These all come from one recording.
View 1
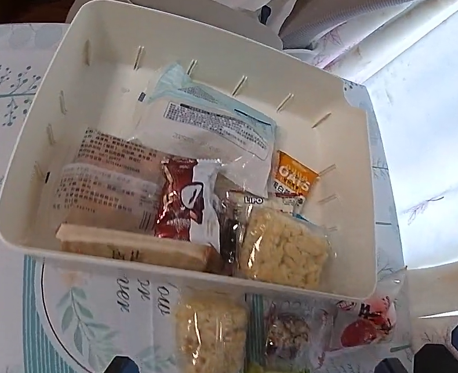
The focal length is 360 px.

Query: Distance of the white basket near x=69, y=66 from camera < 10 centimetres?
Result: nope
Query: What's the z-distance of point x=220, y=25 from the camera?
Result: approx. 45.3 centimetres
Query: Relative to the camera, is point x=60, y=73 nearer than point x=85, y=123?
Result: yep
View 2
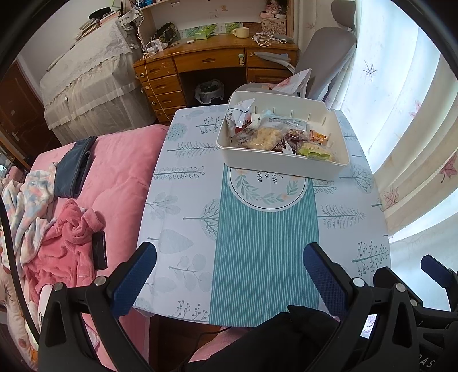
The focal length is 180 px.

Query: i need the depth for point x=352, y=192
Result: approx. 39.4 centimetres
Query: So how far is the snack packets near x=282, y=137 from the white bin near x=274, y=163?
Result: approx. 7.1 centimetres
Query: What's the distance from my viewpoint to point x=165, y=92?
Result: approx. 118.2 centimetres
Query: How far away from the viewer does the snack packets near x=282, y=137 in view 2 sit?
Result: approx. 40.2 centimetres
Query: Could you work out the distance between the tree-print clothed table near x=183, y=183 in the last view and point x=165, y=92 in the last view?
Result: approx. 113.8 centimetres
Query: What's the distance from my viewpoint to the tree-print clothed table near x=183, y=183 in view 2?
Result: approx. 45.7 centimetres
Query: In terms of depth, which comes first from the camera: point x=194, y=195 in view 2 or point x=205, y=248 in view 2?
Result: point x=205, y=248 in view 2
